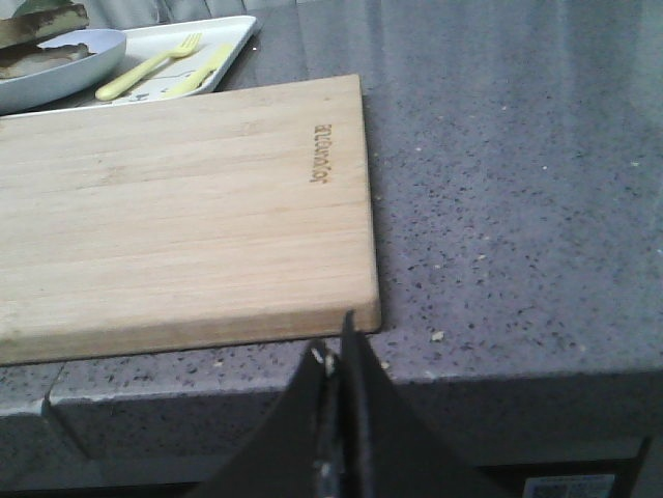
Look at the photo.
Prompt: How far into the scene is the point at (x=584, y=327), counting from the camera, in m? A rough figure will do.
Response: The depth is 0.18 m.

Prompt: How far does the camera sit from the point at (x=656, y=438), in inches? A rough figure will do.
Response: The point at (x=656, y=438) sits about 7 in away.

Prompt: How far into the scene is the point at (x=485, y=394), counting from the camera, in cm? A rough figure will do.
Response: I'd say 17 cm.

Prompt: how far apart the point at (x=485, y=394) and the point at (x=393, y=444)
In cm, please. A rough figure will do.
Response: My estimate is 11 cm.

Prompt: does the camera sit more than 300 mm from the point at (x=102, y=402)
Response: no

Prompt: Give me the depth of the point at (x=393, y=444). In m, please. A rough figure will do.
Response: Roughly 0.07 m.

